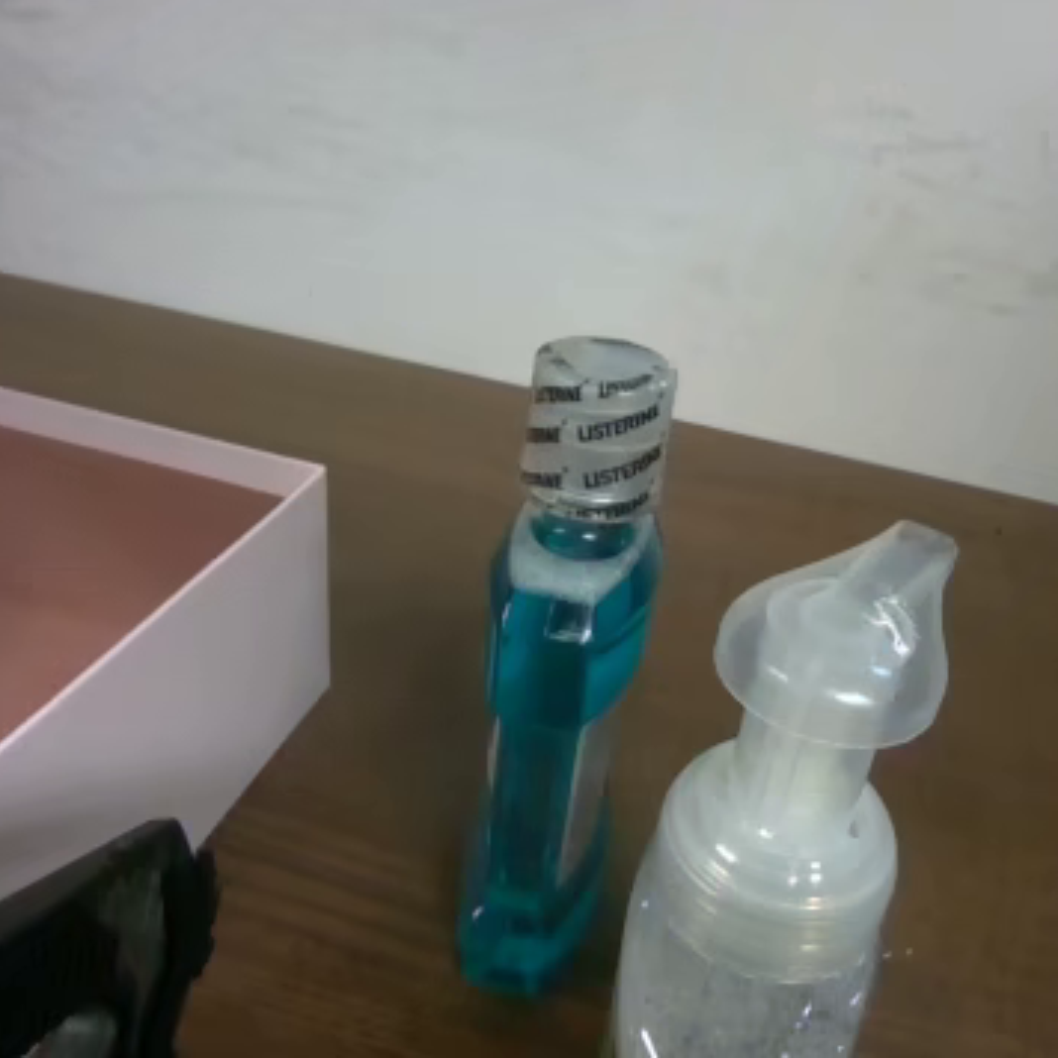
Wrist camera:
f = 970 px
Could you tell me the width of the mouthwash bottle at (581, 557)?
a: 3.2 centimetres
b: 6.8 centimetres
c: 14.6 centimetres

a

